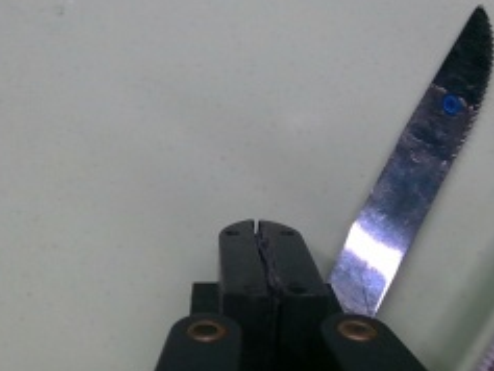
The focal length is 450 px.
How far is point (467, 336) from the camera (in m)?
0.100
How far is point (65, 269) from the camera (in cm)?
12.4
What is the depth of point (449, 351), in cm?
10.1
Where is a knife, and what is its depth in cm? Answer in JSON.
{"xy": [382, 232], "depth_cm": 11.3}
